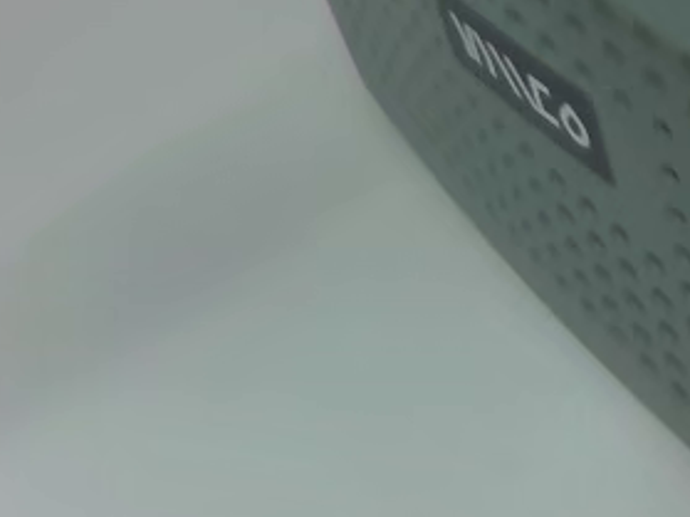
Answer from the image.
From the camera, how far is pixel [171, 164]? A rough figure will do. 18 in
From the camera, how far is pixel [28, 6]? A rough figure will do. 21 in
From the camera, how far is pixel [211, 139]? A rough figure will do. 18 in
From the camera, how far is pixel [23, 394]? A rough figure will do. 17 in
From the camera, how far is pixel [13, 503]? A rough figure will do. 16 in
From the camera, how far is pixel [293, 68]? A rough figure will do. 19 in
